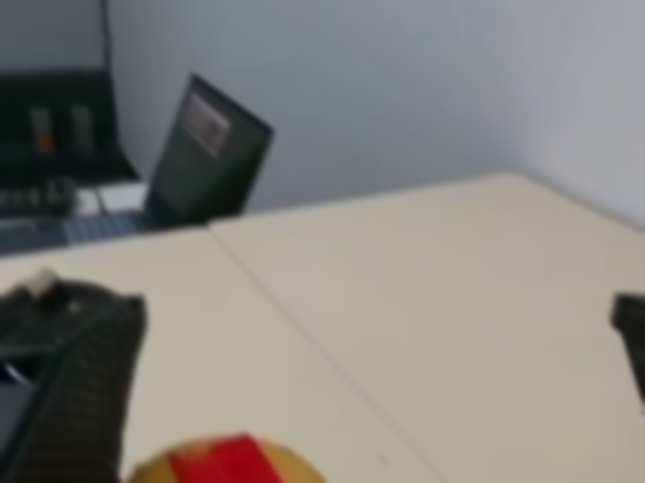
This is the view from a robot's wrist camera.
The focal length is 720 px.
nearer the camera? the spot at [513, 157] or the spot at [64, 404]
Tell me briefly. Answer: the spot at [64, 404]
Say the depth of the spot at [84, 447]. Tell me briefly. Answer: The spot at [84, 447] sits about 0.078 meters away.
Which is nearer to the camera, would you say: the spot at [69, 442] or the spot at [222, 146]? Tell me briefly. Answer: the spot at [69, 442]
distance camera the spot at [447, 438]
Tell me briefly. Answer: 0.426 meters, roughly.
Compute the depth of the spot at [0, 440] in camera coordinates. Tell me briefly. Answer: Approximately 0.063 meters.
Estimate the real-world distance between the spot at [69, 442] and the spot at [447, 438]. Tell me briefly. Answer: That's roughly 0.378 meters.
